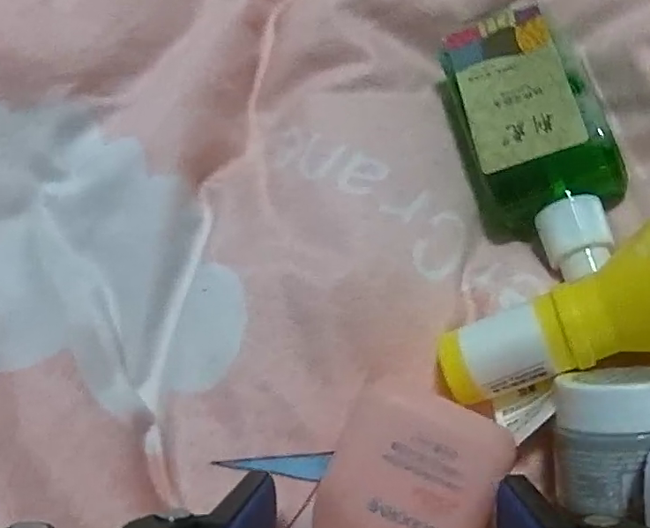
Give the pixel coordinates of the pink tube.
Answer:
(407,495)

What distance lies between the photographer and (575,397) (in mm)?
147

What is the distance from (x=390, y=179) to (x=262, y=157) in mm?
50

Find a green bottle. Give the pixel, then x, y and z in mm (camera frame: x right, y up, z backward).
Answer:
(530,124), at (64, 45, -200)

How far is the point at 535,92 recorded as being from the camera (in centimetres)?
20.3

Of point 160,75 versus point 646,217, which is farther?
point 160,75

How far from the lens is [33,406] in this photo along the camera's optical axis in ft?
0.57

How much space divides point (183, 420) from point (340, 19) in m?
0.15

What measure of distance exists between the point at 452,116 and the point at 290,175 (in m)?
0.06

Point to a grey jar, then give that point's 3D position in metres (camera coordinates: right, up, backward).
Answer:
(600, 442), at (0.063, -0.040, -0.139)

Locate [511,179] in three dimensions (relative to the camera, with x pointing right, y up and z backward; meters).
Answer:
(0.057, 0.027, -0.200)

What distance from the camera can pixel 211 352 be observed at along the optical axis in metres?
0.19

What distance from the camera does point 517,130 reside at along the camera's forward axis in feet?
0.66

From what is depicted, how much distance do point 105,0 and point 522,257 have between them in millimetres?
182

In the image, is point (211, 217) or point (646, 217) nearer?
point (646, 217)

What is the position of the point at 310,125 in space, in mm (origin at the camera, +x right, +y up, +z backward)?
(-6, 48, -226)

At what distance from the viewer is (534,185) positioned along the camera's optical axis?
0.20 metres

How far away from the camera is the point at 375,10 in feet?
0.79

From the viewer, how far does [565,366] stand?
0.16m

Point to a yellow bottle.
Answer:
(610,301)

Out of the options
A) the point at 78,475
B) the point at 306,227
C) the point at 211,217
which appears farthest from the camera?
the point at 211,217
